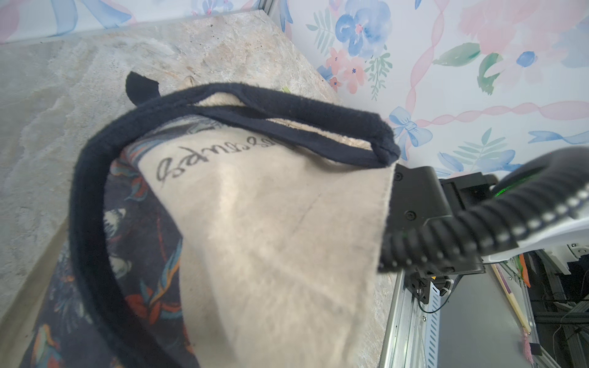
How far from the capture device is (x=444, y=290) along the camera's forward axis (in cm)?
49.8

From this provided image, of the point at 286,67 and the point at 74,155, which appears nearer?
the point at 74,155

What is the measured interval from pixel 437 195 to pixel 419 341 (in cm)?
41.8

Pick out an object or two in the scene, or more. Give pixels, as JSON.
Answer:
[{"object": "navy handle", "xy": [95, 223]}]

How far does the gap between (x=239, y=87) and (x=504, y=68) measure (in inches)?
26.18

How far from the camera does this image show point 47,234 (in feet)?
0.717

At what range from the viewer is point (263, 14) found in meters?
0.601

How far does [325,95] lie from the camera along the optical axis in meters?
0.594

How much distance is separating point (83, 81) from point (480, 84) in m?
0.794

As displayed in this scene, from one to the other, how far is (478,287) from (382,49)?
0.676 metres

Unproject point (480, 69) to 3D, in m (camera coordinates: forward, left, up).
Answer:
(0.489, -0.451, 0.263)

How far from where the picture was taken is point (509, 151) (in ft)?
1.794

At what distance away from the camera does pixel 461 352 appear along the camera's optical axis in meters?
0.447

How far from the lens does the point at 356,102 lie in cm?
67.4

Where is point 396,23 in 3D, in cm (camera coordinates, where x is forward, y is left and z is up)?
(52.0, -26.8, 38.8)

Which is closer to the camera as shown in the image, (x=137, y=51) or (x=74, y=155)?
(x=74, y=155)

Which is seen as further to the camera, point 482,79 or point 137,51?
point 482,79

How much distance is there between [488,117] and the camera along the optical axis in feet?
1.739
